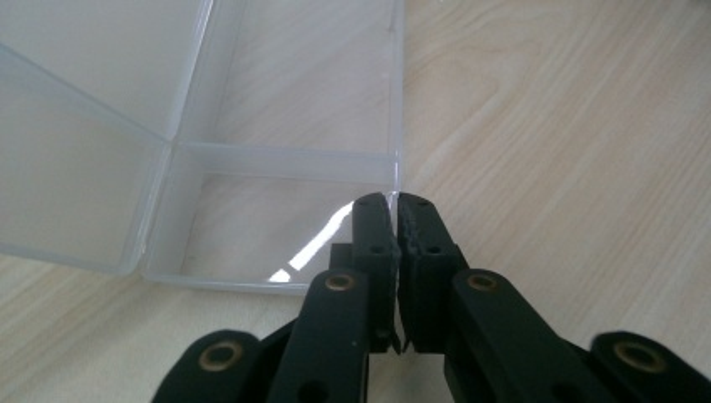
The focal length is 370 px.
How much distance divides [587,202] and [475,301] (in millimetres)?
94

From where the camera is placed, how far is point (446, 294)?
7.6 cm

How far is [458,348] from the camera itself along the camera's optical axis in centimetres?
7.4

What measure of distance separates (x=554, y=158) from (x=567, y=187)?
0.48 inches

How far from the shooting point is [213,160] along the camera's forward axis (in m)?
0.125

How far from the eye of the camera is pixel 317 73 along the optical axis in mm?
151

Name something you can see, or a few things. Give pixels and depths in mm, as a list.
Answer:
- box (252,158): 130 mm

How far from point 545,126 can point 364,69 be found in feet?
0.251

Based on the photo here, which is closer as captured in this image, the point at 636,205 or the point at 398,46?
the point at 636,205

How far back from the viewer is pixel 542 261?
0.124 m

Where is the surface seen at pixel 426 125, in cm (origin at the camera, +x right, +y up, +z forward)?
(2.8, 3.0, 14.3)

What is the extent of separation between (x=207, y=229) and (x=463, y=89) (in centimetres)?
11.3

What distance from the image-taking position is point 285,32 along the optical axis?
0.158 metres

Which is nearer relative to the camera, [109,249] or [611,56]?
[109,249]

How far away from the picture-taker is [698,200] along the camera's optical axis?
0.134 m

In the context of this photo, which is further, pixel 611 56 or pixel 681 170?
pixel 611 56

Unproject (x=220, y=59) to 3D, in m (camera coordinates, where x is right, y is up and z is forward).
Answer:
(-0.057, 0.059, 0.151)

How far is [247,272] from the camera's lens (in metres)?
0.119
